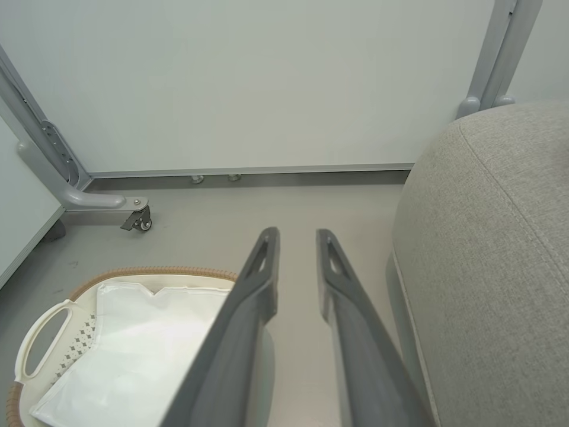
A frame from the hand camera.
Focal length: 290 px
Q: Would you say point (118, 333) sits under 20cm away from the camera? Answer yes or no.
A: No
Q: Work out which of point (493, 313) and point (430, 303) is closer to the camera.
A: Point (493, 313)
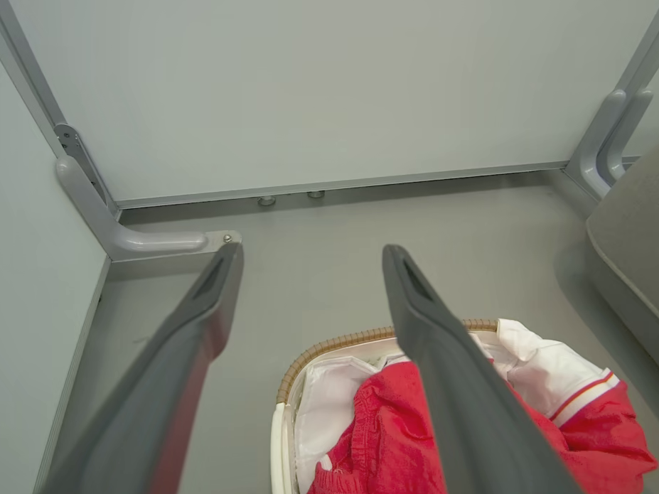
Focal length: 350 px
Q: Would you say point (361, 397) sits under 50cm away from the camera? Answer yes or no.
A: Yes
Q: Work out which of point (87, 32) and point (482, 41) is closer to the camera.
A: Point (87, 32)
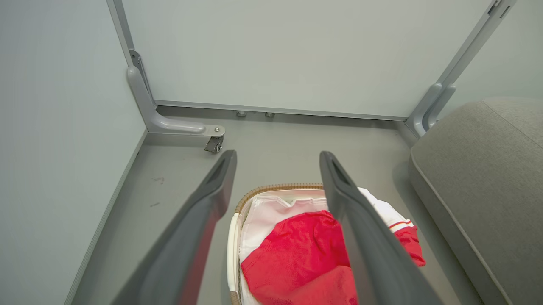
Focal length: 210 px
Q: Would you say point (220, 115) sits under 190cm away from the camera? Answer yes or no.
A: Yes
Q: Work out which of point (244, 135) and point (58, 257) is closer to the camera.
A: Point (58, 257)
